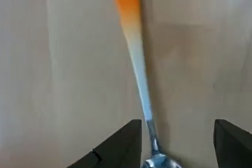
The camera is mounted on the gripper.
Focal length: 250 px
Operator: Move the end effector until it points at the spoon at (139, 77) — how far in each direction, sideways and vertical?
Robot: Adjust 2.0 cm left and 1.6 cm up.
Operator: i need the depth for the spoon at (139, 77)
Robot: 12.9 cm or so.
